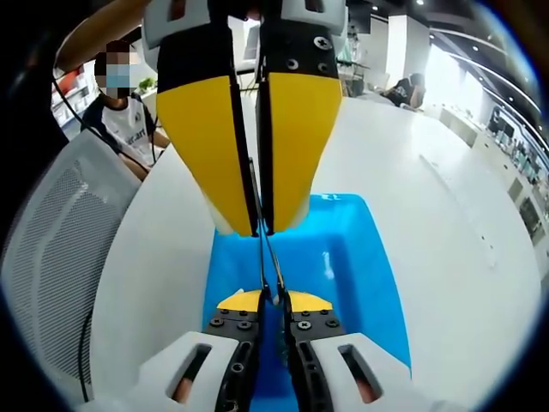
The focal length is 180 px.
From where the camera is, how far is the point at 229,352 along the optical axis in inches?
1.88

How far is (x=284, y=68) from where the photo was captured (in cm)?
3.7

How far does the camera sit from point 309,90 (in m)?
0.039

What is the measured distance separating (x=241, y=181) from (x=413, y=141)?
1.678 ft

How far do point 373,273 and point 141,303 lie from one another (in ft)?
0.708

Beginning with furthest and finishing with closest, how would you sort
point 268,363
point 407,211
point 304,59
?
point 407,211 → point 268,363 → point 304,59

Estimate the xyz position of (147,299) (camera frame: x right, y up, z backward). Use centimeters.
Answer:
(-13.0, -9.1, -13.2)

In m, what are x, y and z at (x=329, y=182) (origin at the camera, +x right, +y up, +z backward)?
(0.073, 0.037, -0.238)

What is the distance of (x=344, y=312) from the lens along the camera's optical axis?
126 millimetres

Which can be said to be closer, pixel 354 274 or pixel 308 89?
pixel 308 89

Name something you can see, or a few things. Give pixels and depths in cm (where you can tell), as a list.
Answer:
- bench (446, 197)
- blue container (360, 258): 13.6 cm

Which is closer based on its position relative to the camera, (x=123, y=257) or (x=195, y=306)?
(x=195, y=306)

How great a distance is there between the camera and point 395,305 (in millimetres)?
85

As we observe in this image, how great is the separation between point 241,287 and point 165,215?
14.5 cm

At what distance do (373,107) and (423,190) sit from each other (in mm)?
478

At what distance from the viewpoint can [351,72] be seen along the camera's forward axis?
1530mm

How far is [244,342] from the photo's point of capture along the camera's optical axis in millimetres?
56

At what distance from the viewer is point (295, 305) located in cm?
8.4
